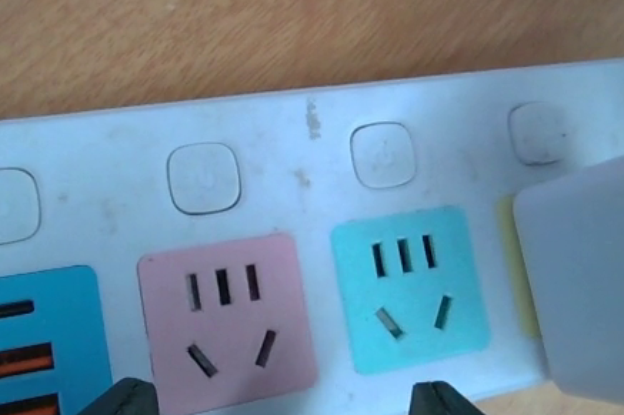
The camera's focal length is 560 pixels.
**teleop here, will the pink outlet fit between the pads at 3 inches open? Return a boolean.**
true

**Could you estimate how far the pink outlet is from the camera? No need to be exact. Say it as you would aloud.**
five inches

